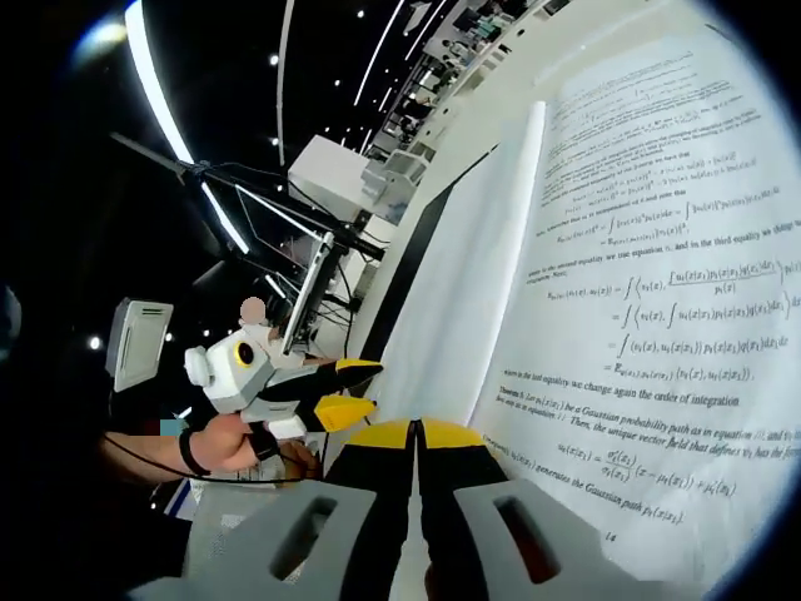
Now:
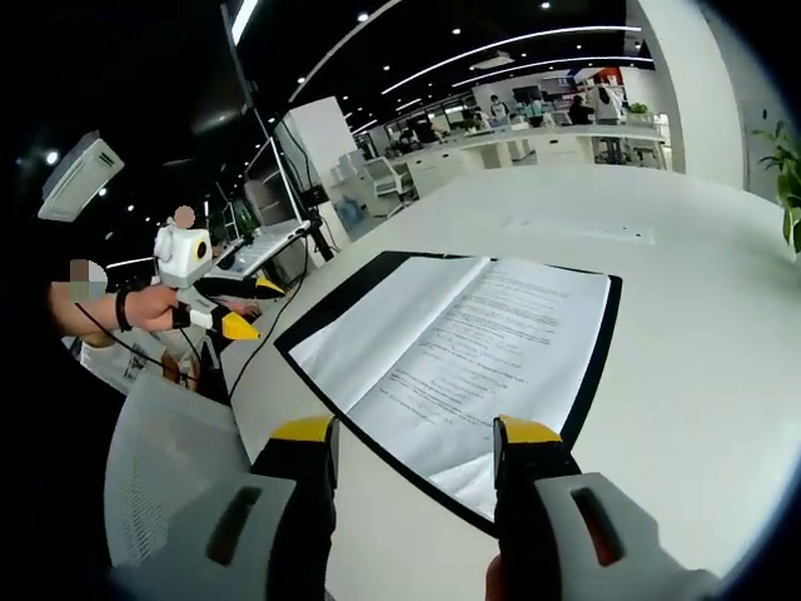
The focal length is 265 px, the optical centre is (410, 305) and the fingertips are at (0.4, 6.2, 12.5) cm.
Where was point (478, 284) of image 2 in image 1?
[559, 125]
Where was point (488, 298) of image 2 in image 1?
[594, 124]
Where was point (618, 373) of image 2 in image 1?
out of view
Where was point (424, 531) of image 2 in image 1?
out of view
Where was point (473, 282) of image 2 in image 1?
[548, 131]
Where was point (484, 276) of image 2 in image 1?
[557, 113]
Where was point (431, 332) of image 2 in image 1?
[539, 242]
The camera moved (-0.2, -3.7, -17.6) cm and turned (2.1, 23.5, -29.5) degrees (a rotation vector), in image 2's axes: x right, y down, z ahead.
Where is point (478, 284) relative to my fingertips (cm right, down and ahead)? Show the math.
Match in image 1: (559, 125)
Lens distortion: too large to triangulate
Estimated depth: about 34.4 cm
Right of the camera: about 9.1 cm
Down from the camera: about -2.8 cm
From the fingertips = (right, down, depth) - fingertips = (9.1, -2.8, 34.4) - (0.4, 6.2, 12.5) = (8.7, -9.0, 21.9) cm
Would closing now pinch that exact spot? no
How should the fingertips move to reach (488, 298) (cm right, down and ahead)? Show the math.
Match in image 1: (594, 124)
Lens distortion: too large to triangulate
Estimated depth: about 31.4 cm
Right of the camera: about 9.5 cm
Down from the camera: about -0.9 cm
From the fingertips = (right, down, depth) - fingertips = (9.5, -0.9, 31.4) - (0.4, 6.2, 12.5) = (9.1, -7.1, 18.9) cm
Would closing now pinch that exact spot? no
